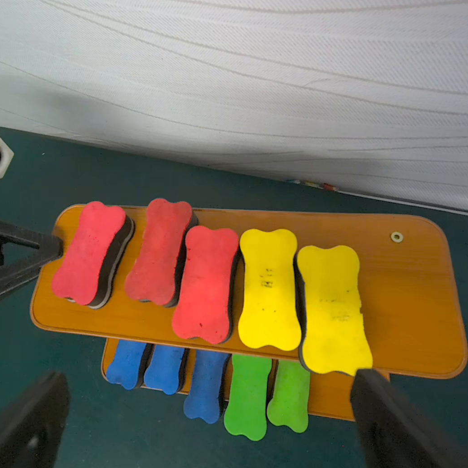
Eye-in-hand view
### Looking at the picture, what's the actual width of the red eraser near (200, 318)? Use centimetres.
3 centimetres

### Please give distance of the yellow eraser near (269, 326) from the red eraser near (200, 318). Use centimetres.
4 centimetres

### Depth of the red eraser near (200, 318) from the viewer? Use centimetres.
19 centimetres

